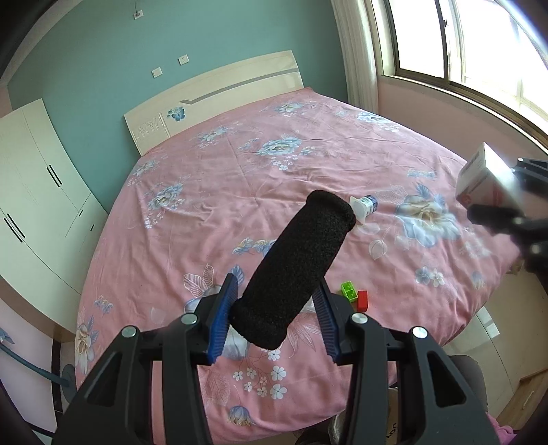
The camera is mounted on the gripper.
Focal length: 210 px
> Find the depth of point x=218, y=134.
1.361 m
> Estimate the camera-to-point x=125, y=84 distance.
1.243 m
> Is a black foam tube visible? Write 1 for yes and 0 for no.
1
